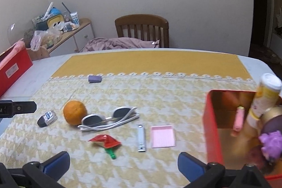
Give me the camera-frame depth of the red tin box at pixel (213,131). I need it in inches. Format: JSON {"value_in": 8.8}
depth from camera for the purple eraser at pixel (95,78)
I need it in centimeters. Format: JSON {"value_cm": 48.3}
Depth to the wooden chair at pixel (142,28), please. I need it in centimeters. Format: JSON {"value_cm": 111.0}
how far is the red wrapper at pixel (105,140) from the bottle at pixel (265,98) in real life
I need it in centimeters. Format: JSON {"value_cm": 29.9}
